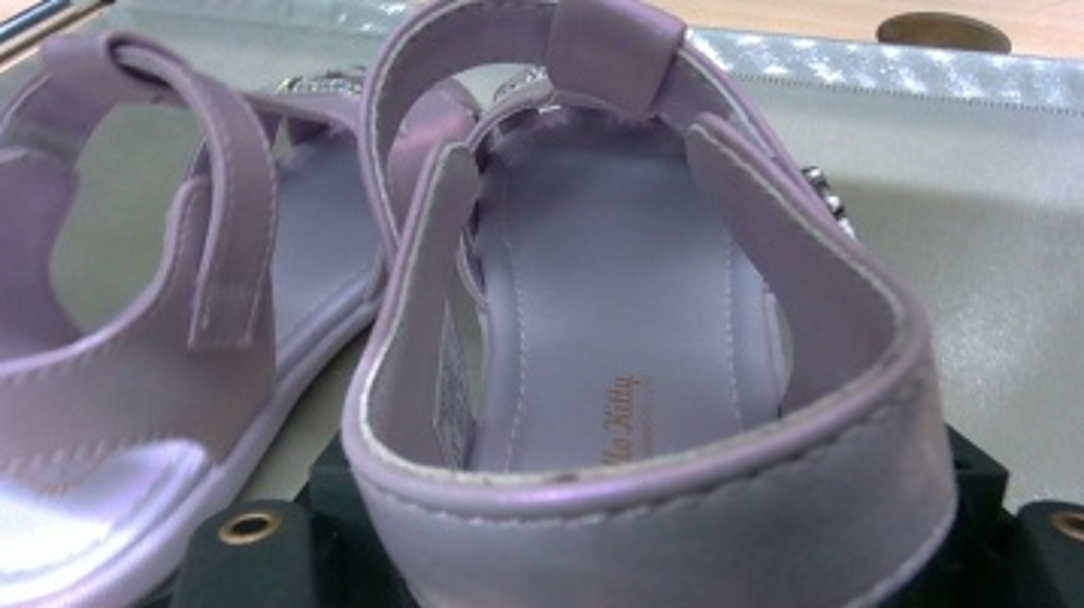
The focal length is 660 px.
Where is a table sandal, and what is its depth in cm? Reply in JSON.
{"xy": [104, 428], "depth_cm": 9.8}
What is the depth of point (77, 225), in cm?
20.7
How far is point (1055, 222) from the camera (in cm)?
18.4
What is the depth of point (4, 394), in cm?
8.7
